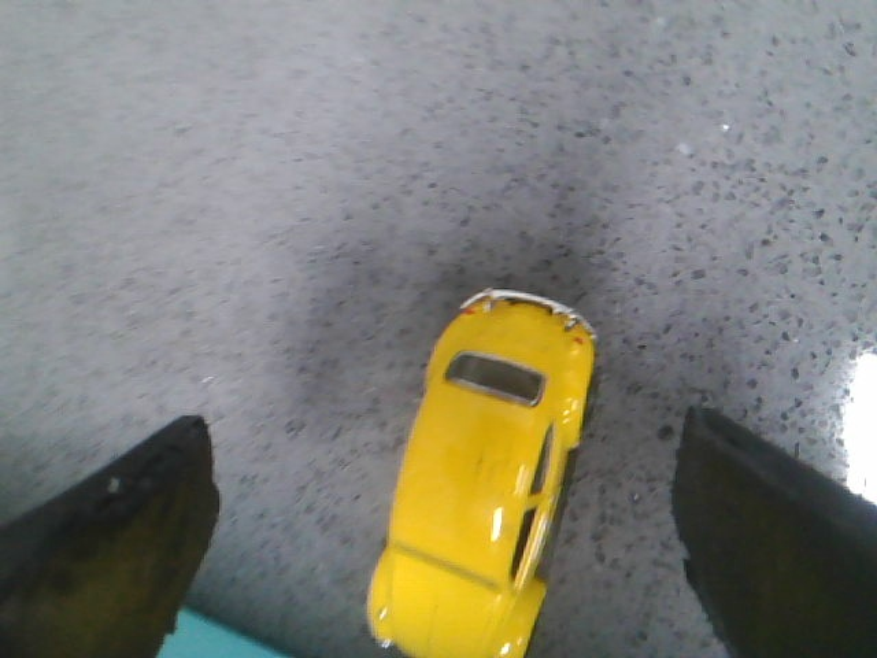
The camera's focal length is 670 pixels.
Calculate the gripper-frame translation, excluding approach, that aligns the gripper with the yellow beetle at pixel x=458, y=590. Give it in m. Reply in plain English. Answer: For the TCP to aim directly at the yellow beetle, the required in-plane correction is 0.006 metres to the right and 0.054 metres down.
Along the gripper's pointing direction, would the yellow beetle lie beyond a 0.02 metres advance? True or false? Answer: True
